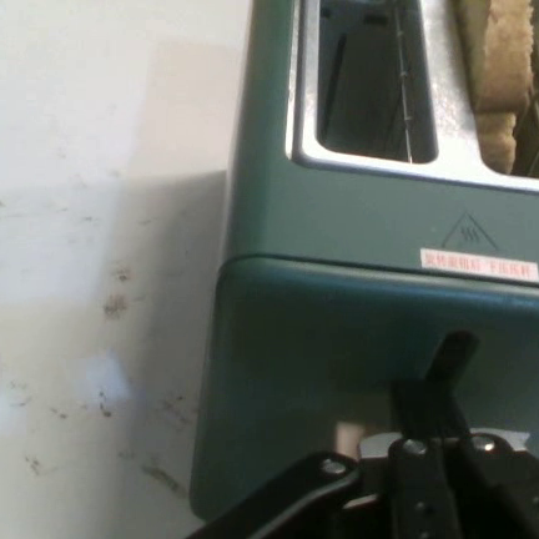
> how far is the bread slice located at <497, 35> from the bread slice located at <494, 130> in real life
Around 2.7 cm, point to point.
